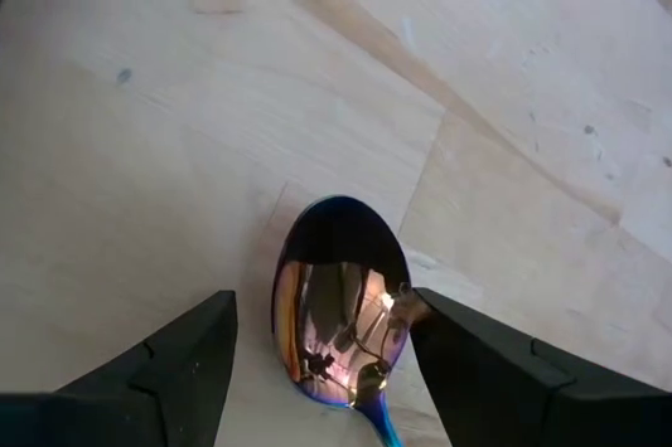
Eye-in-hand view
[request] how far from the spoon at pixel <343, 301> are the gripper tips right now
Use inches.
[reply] 0.3 in
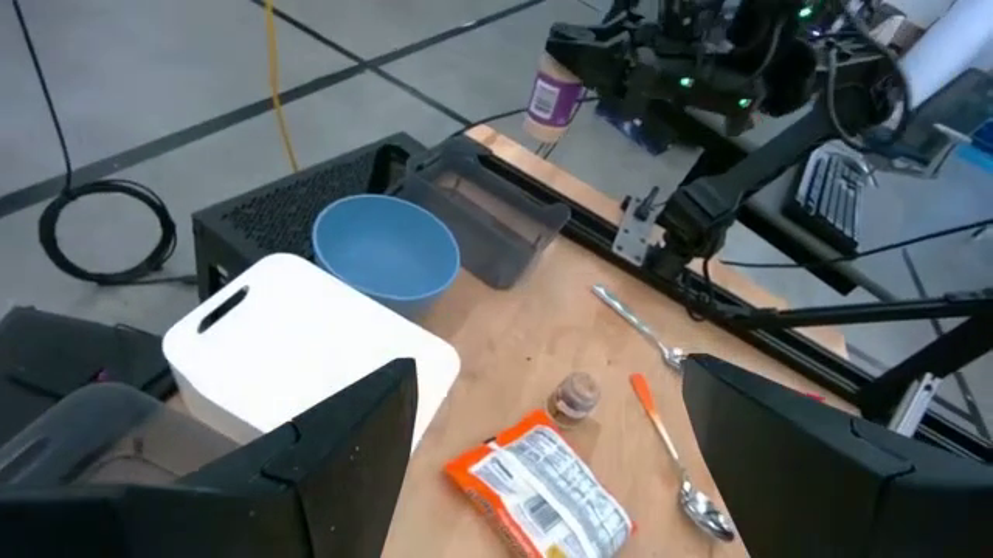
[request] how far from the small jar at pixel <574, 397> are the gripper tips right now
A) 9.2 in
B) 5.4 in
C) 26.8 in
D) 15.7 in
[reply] D
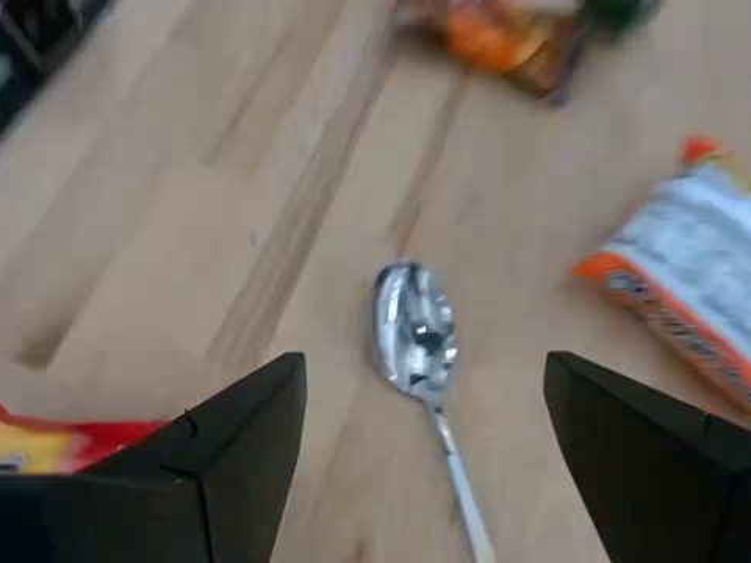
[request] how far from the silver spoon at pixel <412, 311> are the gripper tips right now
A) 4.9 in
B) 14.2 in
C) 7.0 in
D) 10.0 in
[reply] A
